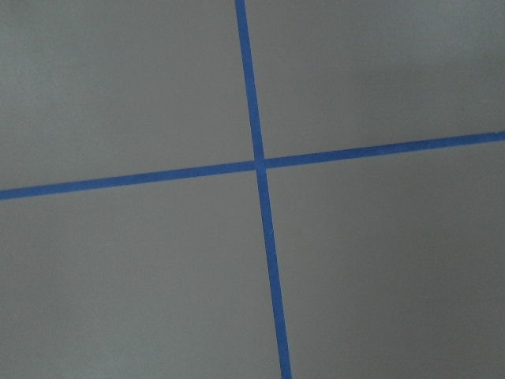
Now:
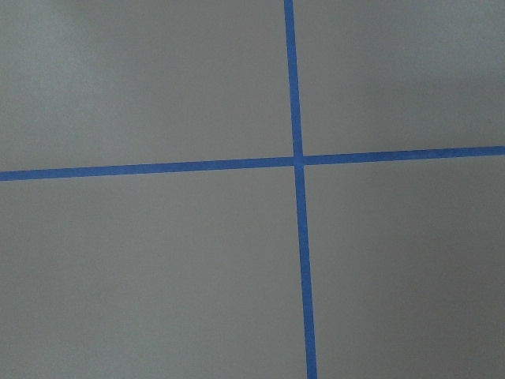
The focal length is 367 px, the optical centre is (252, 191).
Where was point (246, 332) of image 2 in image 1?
[216, 349]
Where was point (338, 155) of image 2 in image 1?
[301, 155]
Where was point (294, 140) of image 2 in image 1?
[254, 143]
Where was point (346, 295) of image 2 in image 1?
[318, 303]
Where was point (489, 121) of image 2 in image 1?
[461, 107]
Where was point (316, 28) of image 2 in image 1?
[270, 18]
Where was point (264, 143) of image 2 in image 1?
[222, 147]
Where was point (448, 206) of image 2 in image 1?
[421, 202]
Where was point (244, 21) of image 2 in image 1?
[192, 16]
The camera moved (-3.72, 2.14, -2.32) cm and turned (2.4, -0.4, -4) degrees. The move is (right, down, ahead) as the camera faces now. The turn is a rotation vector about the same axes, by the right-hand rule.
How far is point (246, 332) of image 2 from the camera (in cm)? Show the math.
Match in image 1: (216, 349)
Lens distortion: small
Corrected for the turn = (216, 349) rotated by (-2.4, 0.4, 4) degrees = (206, 365)
Disparity in x = 206 - 246 = -40 px
Pixels from centre = 206 - 252 = -46 px
Depth = (focal length · move right - pixels from centre · move ahead) / disparity = (367 · (-3.72) - (-46) · (-2.32)) / (-40) = (-1365.24 - 106.72) / (-40) = -1471.96 / (-40) = 36.8 cm
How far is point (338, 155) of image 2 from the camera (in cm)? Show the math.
Match in image 1: (301, 155)
Lens distortion: small
Corrected for the turn = (301, 155) rotated by (-2.4, 0.4, 4) degrees = (305, 174)
Disparity in x = 305 - 338 = -33 px
Pixels from centre = 305 - 252 = 53 px
Depth = (focal length · move right - pixels from centre · move ahead) / disparity = (367 · (-3.72) - 53 · (-2.32)) / (-33) = (-1365.24 - (-122.96)) / (-33) = -1242.28 / (-33) = 37.6 cm
